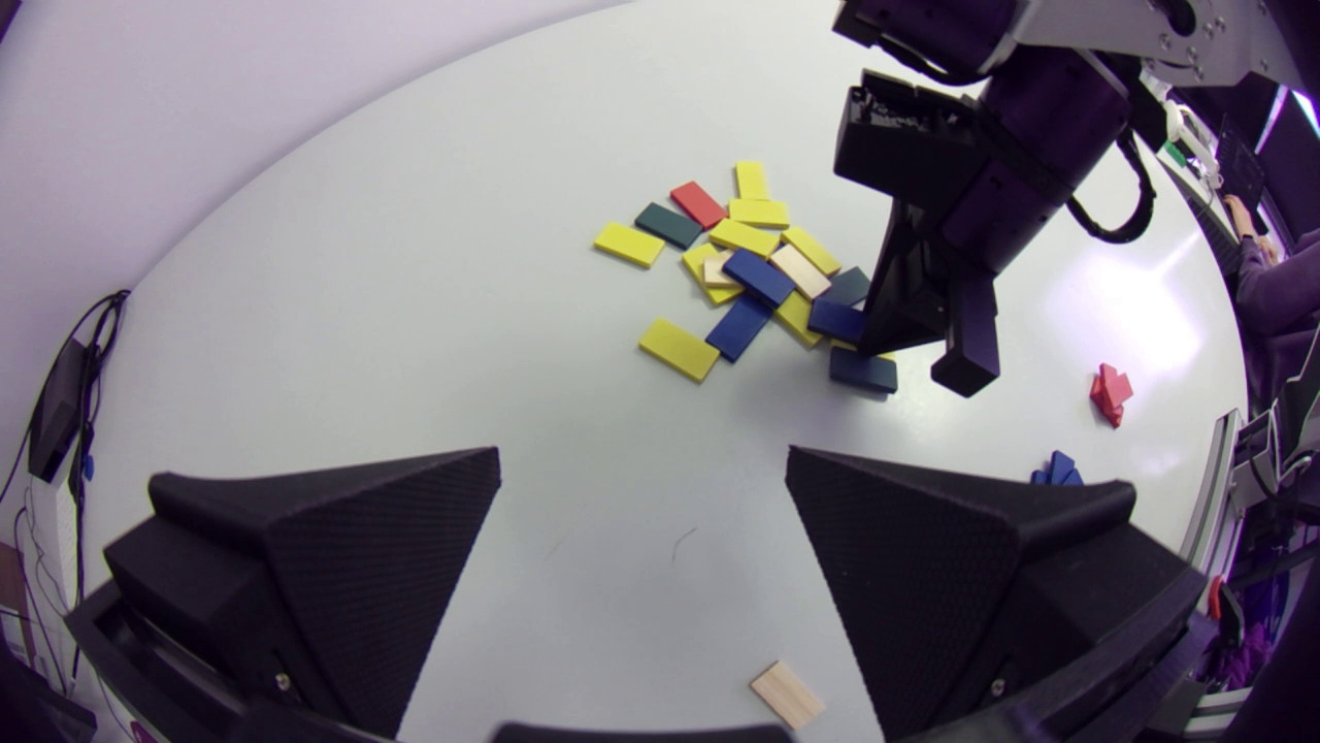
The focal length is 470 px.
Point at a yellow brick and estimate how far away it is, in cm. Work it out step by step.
Pixel: (671, 344)
Endpoints: (648, 330), (710, 368)
Size in pixels = sqrt((710 - 648)^2 + (368 - 330)^2) = 73 px
Real size: about 4.2 cm
Depth = focal length * real size / size in pixels = 470 * 4.2 / 73 = 27.0 cm
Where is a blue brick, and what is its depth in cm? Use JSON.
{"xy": [749, 313], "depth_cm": 27.0}
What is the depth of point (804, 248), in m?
0.286
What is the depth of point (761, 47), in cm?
43.3
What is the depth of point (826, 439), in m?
0.237
